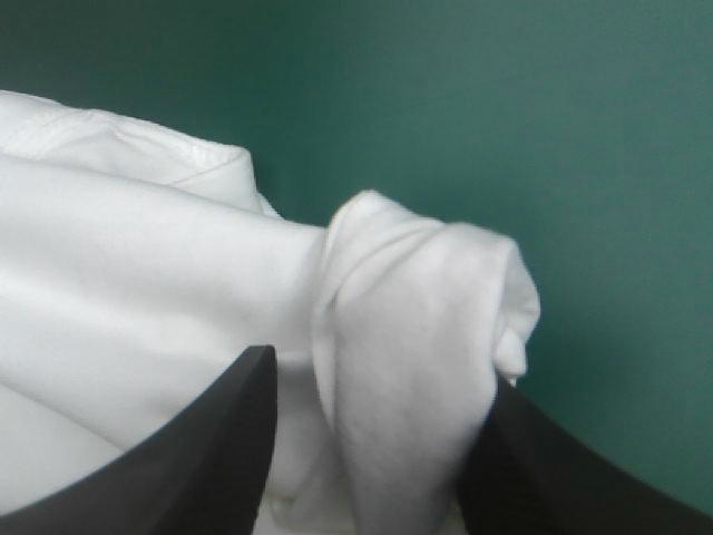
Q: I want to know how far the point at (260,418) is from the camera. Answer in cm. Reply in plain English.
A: Relative to the camera, the point at (260,418) sits at a depth of 10.4 centimetres.
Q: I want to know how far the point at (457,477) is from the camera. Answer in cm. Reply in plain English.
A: Relative to the camera, the point at (457,477) sits at a depth of 10.8 centimetres.
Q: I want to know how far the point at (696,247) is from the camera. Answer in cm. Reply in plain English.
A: Relative to the camera, the point at (696,247) sits at a depth of 14.8 centimetres.
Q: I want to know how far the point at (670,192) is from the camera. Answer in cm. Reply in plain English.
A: Relative to the camera, the point at (670,192) sits at a depth of 14.8 centimetres.
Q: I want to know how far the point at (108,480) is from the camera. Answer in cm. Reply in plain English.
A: Relative to the camera, the point at (108,480) sits at a depth of 7.0 centimetres.
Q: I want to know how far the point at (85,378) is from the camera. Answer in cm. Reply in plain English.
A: Relative to the camera, the point at (85,378) sits at a depth of 14.3 centimetres.
